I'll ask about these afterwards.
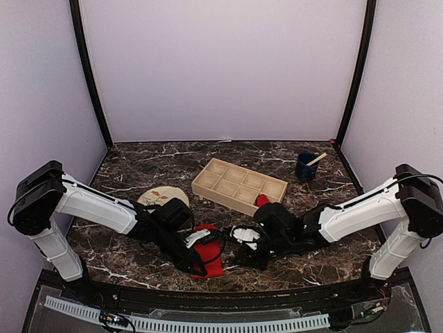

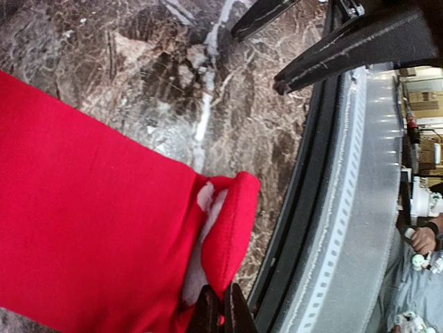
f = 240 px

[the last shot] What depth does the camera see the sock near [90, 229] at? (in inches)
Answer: 2.9
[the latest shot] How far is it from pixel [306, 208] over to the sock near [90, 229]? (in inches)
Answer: 5.9
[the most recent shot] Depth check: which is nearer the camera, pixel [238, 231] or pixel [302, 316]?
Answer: pixel [238, 231]
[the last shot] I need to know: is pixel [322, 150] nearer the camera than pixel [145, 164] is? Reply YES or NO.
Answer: NO.
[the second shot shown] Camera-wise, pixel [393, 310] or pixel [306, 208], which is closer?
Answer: pixel [306, 208]
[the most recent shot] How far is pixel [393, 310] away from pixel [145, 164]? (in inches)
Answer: 38.1
